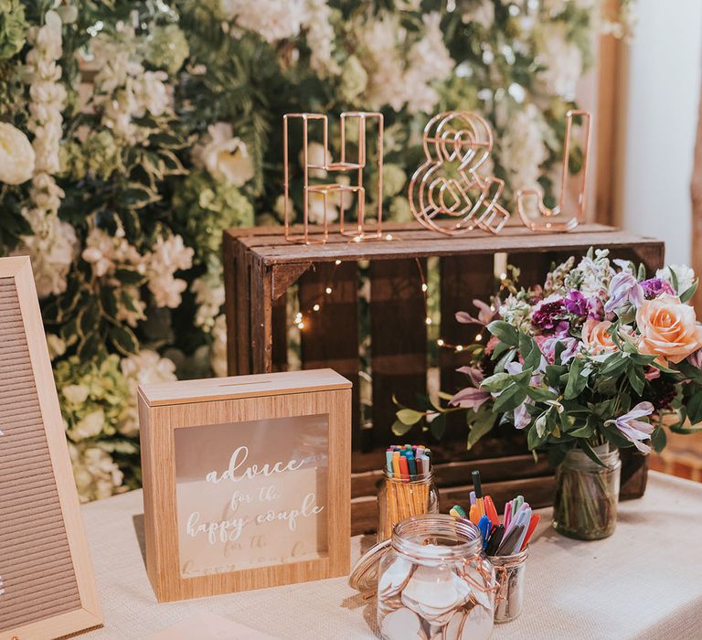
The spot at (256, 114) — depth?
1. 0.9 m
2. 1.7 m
2.
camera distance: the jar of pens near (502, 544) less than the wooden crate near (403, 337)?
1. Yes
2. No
1.
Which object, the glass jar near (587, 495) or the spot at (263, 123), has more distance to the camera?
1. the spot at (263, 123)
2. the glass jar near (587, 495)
1.
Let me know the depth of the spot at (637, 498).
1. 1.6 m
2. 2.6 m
1.
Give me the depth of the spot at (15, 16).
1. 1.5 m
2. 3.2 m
1.
